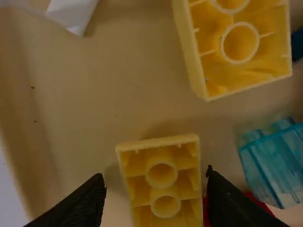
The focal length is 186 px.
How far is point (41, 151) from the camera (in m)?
0.092
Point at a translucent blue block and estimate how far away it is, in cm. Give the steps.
Position in the image: (274, 161)
Opposite edges: (270, 125), (270, 205)
Apparent span = 205 − 125 = 80 px
Physical span ≈ 4.0 cm
Depth = focal length × physical span ÷ apparent span = 186 × 4.0 ÷ 80 = 9.3 cm
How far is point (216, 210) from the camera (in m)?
0.082
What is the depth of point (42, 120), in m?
0.088
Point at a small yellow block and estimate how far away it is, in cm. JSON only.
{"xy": [163, 201], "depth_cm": 8.1}
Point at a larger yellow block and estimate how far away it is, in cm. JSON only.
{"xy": [241, 47], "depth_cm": 6.4}
